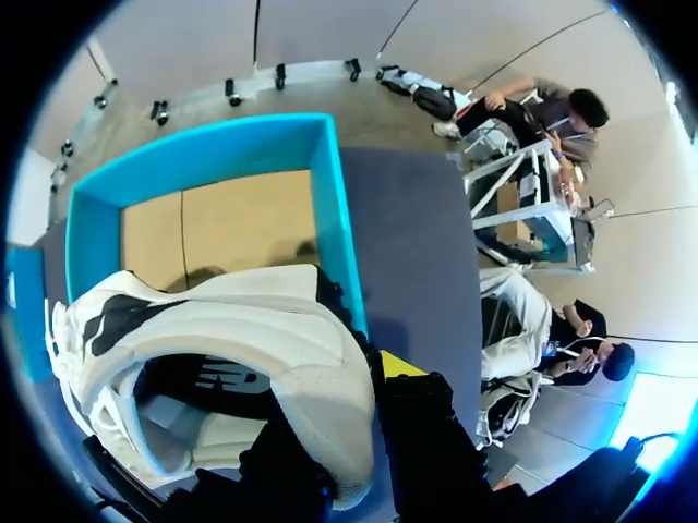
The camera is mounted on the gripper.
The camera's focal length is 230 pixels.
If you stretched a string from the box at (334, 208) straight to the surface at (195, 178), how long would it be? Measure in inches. 8.6 in
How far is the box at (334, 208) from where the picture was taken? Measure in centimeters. I'd estimate 22.4 cm.
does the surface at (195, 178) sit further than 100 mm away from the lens Yes.
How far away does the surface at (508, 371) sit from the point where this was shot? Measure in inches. The depth is 34.5 in.
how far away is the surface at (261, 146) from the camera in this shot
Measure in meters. About 0.227 m from the camera.
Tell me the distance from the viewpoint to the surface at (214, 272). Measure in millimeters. It's about 281 mm away.
